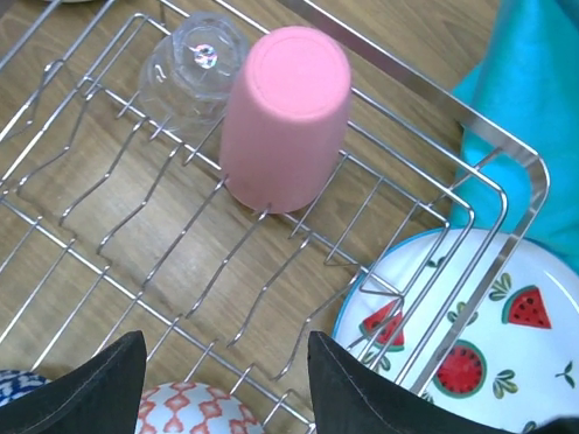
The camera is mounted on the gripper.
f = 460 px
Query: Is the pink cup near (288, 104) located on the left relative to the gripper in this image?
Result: no
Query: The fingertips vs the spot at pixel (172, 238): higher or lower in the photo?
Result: lower
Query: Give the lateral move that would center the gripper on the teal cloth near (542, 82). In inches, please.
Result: 6.8 in right
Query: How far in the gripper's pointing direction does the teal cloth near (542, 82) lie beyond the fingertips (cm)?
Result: 16.3 cm
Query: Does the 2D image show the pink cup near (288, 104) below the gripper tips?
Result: no
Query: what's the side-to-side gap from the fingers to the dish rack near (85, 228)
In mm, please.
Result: 112 mm left
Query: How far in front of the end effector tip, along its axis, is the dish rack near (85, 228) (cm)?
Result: 17.5 cm
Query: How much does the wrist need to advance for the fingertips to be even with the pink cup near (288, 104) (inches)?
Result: 5.0 in
